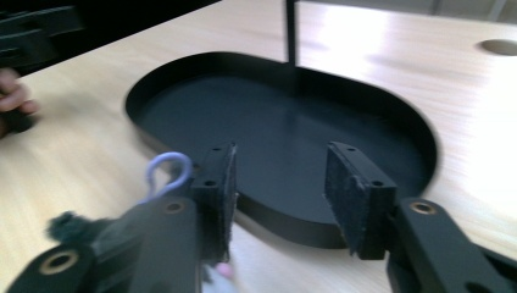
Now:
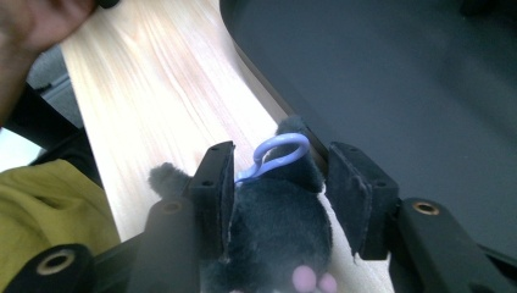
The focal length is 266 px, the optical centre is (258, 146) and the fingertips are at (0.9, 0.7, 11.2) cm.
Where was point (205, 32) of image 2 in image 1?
[114, 133]
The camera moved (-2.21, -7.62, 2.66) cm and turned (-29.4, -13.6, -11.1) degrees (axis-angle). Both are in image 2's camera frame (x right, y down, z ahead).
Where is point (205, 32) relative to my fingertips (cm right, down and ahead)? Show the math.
In image 1: (114, 133)
Lens distortion: small
With the camera's turn undone = (114, 133) rotated by (29.4, 13.6, 11.1) degrees = (189, -38)
Shift in y = -38 - 32 = -70 px
Pixels from centre = -38 - 146 = -184 px
Depth = (focal length * move down - pixels from centre * move ahead) / shift = (266 * (-7.62) - (-184) * 2.66) / (-70) = (-2026.92 - (-489.44)) / (-70) = -1537.48 / (-70) = 22.0 cm
Right of the camera = (x - centre x) * depth / focal length = (205 - 258) * 22.0 / 266 = -4.4 cm
Down from the camera = (y - centre y) * depth / focal length = (32 - 146) * 22.0 / 266 = -9.4 cm
From the fingertips = (right, down, depth) - fingertips = (-4.4, -9.4, 22.0) - (0.9, 0.7, 11.2) = (-5.3, -10.1, 10.8) cm
Between the fingers? no
